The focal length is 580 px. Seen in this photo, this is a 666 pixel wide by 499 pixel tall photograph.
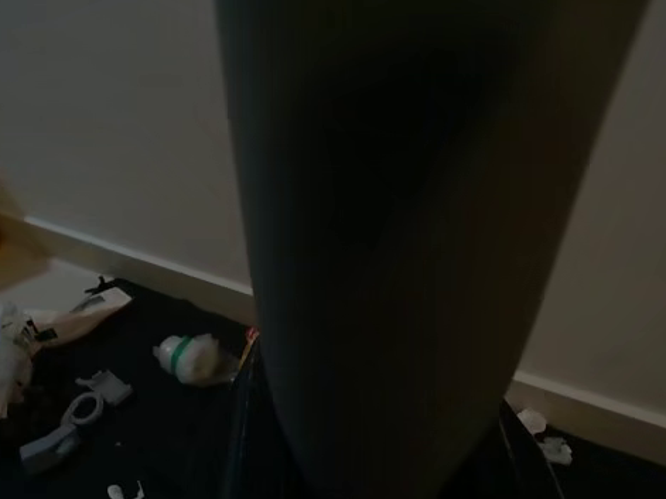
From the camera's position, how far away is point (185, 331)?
941 mm

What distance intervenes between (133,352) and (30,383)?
15.7 centimetres

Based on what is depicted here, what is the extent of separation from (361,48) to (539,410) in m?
0.83

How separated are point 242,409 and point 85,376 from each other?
89.6 cm

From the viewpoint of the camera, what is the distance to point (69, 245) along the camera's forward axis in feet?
3.47

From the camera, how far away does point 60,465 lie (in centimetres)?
75.2

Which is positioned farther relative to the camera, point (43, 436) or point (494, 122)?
point (43, 436)

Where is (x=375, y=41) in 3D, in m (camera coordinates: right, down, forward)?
(0.003, -0.017, 0.046)

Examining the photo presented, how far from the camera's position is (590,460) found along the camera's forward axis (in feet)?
2.49

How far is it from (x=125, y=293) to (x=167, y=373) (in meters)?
0.19

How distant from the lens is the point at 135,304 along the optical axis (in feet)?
3.26

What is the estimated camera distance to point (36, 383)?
851mm

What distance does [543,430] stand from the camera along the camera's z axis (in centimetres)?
78.3

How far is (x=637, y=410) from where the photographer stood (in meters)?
0.73

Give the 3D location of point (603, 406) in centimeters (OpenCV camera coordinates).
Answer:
(35.4, 20.7, 74.0)

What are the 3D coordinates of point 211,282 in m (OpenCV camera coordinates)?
(-0.203, 0.054, 0.938)

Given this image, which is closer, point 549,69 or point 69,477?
point 549,69

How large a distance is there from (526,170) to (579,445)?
0.84m

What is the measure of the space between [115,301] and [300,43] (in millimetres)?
991

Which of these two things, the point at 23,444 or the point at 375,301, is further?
the point at 23,444

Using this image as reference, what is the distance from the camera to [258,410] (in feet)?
0.23
